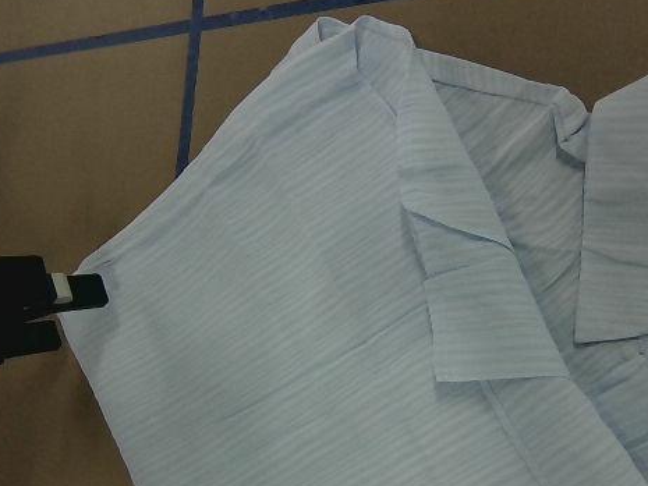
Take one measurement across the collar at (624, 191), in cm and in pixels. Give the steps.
True size ~ 11.9 cm
Edges: (611, 94), (645, 333)
Apparent size = sqrt((645 - 611)**2 + (333 - 94)**2) = 241 px
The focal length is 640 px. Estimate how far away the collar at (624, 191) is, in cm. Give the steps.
Distance = focal length * true size / apparent size = 640 * 11.9 / 241 = 31.6 cm
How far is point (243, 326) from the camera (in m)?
0.40
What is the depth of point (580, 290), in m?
0.32
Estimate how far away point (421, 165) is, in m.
0.36
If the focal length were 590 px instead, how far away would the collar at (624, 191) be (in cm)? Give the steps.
Distance = focal length * true size / apparent size = 590 * 11.9 / 241 = 29.1 cm
